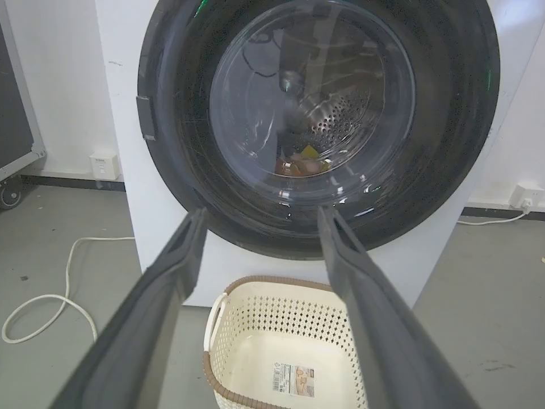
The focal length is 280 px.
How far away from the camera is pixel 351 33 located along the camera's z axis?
1.232ft

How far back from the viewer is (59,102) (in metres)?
0.962

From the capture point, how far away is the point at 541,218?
1.166m

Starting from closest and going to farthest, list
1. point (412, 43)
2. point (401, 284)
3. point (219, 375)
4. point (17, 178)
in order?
point (412, 43)
point (219, 375)
point (401, 284)
point (17, 178)

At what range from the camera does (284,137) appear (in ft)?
1.570

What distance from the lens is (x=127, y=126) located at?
428 mm

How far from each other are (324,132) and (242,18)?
0.693 feet

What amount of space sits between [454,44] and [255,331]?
625 millimetres

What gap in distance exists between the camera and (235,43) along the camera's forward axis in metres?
0.385

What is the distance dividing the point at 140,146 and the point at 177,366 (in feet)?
1.444

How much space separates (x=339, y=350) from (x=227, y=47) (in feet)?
2.029

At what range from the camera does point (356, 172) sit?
0.494 meters

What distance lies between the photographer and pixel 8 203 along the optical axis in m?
0.961

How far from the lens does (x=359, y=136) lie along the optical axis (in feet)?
1.537

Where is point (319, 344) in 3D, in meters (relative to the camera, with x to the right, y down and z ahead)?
(0.105, 0.310, 0.620)

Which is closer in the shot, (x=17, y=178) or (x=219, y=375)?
(x=219, y=375)

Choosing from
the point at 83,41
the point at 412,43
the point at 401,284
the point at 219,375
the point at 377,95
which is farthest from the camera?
the point at 83,41

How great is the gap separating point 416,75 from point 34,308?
925 mm

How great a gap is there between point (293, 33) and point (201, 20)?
0.125m

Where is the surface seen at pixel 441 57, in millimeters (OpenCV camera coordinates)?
(222, -193, 356)

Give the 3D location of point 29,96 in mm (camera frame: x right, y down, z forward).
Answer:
(-879, -392, 945)

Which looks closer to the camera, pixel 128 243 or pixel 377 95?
pixel 377 95

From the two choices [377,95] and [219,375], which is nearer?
[377,95]
